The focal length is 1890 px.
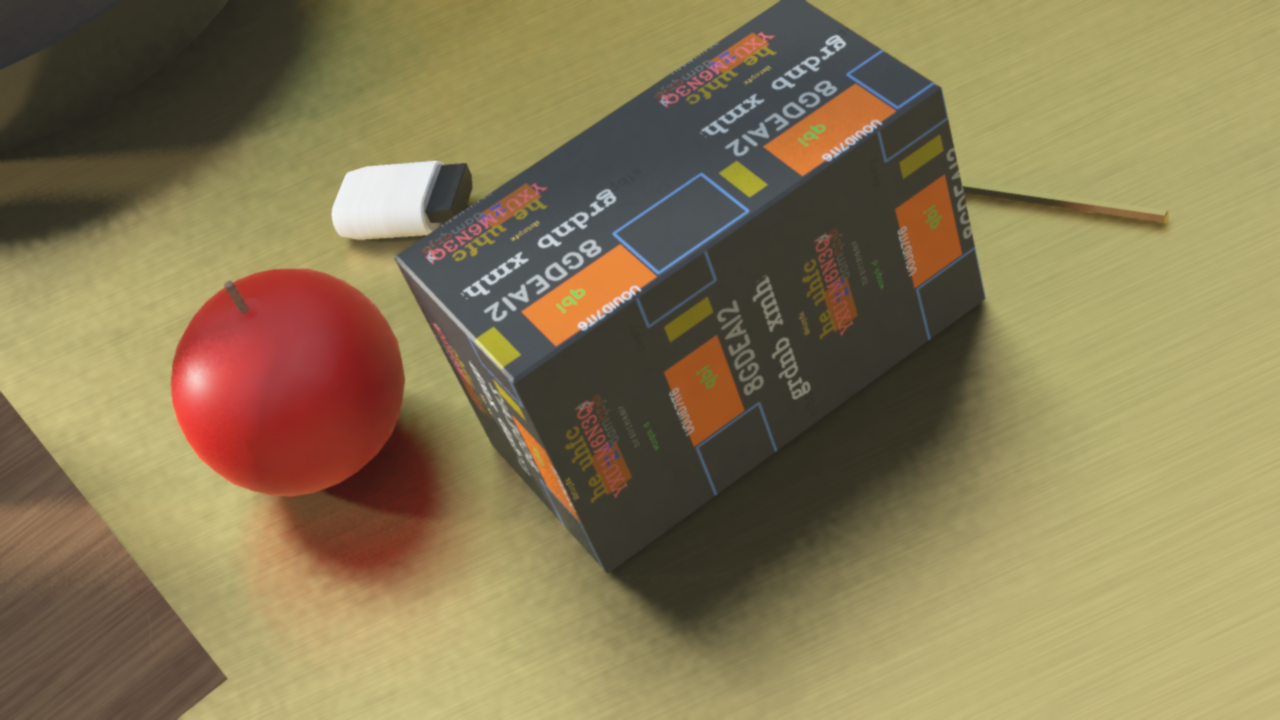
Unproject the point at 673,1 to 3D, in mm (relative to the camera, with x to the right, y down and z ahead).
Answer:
(11, -120, 635)

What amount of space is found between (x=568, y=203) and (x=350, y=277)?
0.14 m

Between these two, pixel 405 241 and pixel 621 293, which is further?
pixel 405 241

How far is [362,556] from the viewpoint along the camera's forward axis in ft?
1.67

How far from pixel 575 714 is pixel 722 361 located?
3.64 inches

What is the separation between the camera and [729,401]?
471 millimetres

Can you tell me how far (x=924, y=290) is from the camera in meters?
0.49

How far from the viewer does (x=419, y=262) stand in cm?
46.2

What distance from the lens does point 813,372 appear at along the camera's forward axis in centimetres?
48.3

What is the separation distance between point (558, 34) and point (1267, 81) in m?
0.23

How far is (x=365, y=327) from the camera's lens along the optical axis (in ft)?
1.65

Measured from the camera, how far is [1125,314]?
490 mm

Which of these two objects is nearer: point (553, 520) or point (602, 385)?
point (602, 385)

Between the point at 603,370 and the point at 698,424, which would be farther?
the point at 698,424

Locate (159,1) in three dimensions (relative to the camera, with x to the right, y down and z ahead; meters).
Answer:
(-0.169, -0.126, 0.663)

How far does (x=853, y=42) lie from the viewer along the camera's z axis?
47.2 centimetres

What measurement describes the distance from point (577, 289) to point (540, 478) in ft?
0.20
